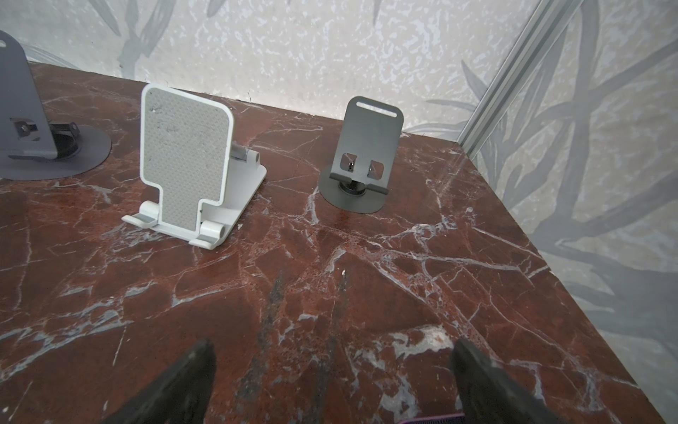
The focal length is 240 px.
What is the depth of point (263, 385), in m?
0.146
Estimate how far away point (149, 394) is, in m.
0.067
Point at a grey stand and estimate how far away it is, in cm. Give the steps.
Pixel: (363, 125)
Endpoints: (337, 148), (392, 165)
Apparent size = √((392 - 337)² + (165 - 148)²) = 58 px
Actual size ≈ 5.7 cm
Depth = focal length × actual size / apparent size = 240 × 5.7 / 58 = 23.6 cm
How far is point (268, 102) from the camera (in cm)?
42.1
